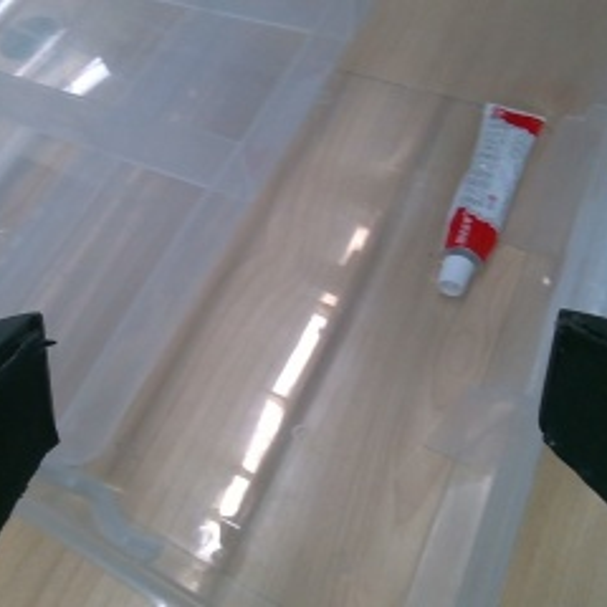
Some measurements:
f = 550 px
**Question:** distance from camera to the red-and-white tube at 512,127? Use inches.
**Answer:** 12.4 inches

**Question:** Give your best guess for how wide the red-and-white tube at 512,127 is. Use inches.
**Answer:** 1.1 inches

